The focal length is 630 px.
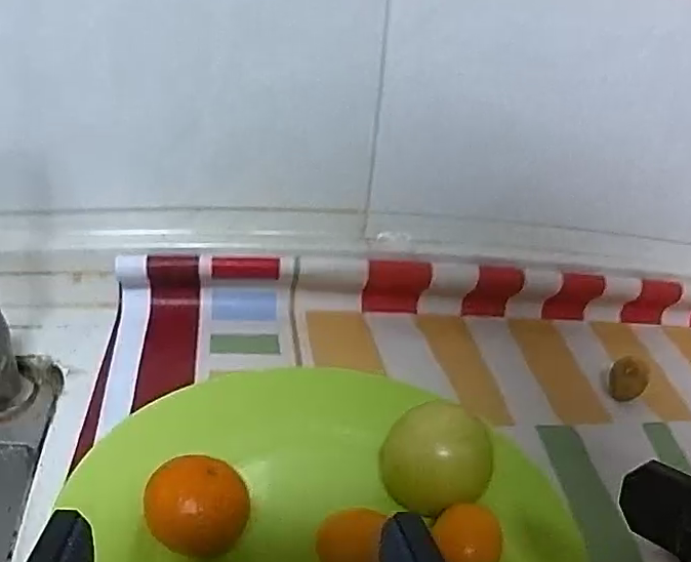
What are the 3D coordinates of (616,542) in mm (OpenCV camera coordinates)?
(136, 119, 266)

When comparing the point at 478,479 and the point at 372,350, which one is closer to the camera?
the point at 478,479

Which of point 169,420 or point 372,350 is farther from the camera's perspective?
point 372,350

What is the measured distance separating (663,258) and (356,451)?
313 millimetres

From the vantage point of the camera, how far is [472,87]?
0.373m

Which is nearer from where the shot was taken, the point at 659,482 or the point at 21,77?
the point at 659,482

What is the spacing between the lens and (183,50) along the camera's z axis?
1.099ft

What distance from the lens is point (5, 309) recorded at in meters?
0.370

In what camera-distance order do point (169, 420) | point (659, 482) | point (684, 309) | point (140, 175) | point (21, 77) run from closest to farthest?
point (659, 482) → point (169, 420) → point (21, 77) → point (140, 175) → point (684, 309)

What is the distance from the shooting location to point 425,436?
0.819 ft

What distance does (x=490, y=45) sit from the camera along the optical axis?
361 millimetres

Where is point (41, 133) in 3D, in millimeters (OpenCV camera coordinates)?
(-178, -94, 342)

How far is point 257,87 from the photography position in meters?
0.353

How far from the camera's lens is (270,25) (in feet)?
1.103

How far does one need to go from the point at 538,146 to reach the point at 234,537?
30.8 centimetres

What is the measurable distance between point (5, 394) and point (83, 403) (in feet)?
0.169

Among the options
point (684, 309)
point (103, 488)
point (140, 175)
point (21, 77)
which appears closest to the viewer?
point (103, 488)

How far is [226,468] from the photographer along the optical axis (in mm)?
233

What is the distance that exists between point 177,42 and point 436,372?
0.791ft

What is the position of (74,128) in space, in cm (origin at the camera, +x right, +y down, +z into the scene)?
(-15.7, -9.5, 34.4)

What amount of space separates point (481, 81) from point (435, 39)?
0.040 m

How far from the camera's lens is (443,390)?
35.2cm

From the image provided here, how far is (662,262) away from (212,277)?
34.0 cm
